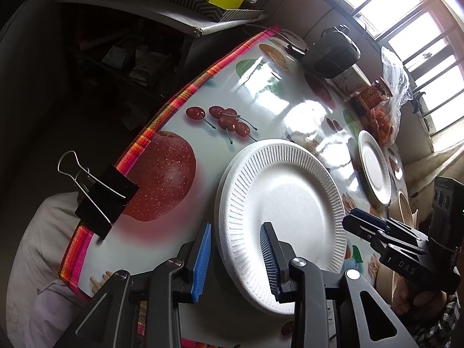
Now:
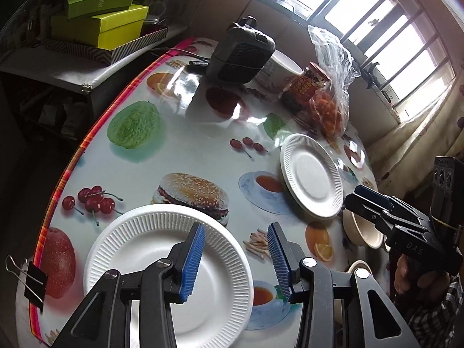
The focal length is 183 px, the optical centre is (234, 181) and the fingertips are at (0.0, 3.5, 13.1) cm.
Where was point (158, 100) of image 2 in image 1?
[273, 65]
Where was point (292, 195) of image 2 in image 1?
[365, 176]
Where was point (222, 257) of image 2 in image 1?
[328, 195]
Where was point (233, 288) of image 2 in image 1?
[335, 228]
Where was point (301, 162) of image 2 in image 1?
[368, 155]
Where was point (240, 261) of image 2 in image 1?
[341, 204]
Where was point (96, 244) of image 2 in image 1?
[241, 158]
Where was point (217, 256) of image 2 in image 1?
[327, 196]
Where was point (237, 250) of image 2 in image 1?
[340, 196]
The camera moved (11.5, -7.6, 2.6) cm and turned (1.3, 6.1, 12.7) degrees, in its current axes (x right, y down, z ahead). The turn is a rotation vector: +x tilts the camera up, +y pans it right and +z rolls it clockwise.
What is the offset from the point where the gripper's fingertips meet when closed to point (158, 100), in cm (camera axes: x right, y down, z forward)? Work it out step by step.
Same point in image 1: (273, 65)
Lens distortion: too large to triangulate
Depth ≈ 25.6 cm
Right of the camera ≈ -12.2 cm
Down from the camera ≈ -13.0 cm
From the fingertips = (right, down, depth) − fingertips = (-12.2, -13.0, 25.6) − (0.0, 3.5, 13.1) = (-12.2, -16.5, 12.5) cm
Between the fingers? no
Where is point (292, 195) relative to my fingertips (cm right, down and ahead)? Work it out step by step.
Same point in image 1: (365, 176)
Lens distortion: too large to triangulate
Depth ≈ 27.9 cm
Right of the camera ≈ 9.2 cm
Down from the camera ≈ 2.3 cm
From the fingertips = (right, down, depth) − fingertips = (9.2, 2.3, 27.9) − (0.0, 3.5, 13.1) = (9.2, -1.2, 14.8) cm
Between the fingers? no
